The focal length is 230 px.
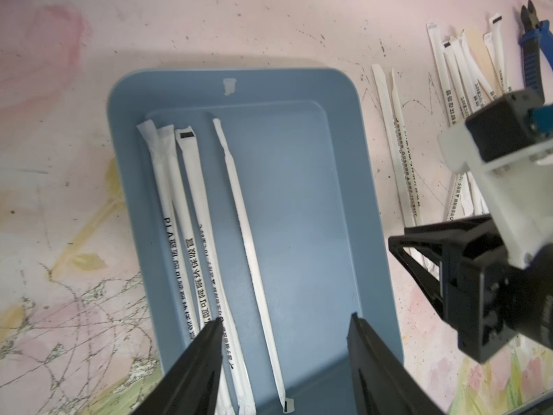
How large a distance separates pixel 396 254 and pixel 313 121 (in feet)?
0.483

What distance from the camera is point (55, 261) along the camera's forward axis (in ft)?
0.537

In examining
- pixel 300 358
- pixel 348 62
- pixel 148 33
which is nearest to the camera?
pixel 148 33

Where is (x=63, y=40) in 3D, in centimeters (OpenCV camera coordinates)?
(-14.9, -10.9, 16.7)

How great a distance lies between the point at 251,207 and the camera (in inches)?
7.98

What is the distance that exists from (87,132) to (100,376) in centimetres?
16.1

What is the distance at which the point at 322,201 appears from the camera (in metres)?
0.226

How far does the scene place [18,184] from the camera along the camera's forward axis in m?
0.158

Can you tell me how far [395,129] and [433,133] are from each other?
0.066 metres

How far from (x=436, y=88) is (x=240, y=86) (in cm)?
26.8

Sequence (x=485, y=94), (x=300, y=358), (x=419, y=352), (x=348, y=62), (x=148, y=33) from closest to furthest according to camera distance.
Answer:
(x=148, y=33) → (x=300, y=358) → (x=348, y=62) → (x=419, y=352) → (x=485, y=94)

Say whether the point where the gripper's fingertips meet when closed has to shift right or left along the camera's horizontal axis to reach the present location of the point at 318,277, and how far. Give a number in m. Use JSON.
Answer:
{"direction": "right", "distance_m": 0.036}

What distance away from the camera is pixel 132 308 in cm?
17.7

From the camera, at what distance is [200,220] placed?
184 mm

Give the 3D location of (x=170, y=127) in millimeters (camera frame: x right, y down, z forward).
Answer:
(-80, -58, 180)

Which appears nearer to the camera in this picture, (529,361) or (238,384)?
(238,384)

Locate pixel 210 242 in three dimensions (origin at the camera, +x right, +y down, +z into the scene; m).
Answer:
(-0.051, 0.026, 0.187)

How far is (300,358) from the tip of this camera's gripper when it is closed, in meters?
0.143

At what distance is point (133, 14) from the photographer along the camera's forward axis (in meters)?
0.182

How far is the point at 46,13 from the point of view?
165mm

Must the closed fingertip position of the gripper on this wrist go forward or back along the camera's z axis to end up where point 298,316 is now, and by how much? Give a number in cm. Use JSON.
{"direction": "forward", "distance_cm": 11.7}

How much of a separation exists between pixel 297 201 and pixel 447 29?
320 mm

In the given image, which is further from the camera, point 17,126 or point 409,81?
point 409,81

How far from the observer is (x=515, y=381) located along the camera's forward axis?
1.074 ft

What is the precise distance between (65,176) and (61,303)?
81 millimetres

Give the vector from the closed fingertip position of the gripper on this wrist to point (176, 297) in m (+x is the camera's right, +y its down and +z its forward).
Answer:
(-0.081, 0.015, 0.087)

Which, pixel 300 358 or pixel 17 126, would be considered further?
pixel 300 358
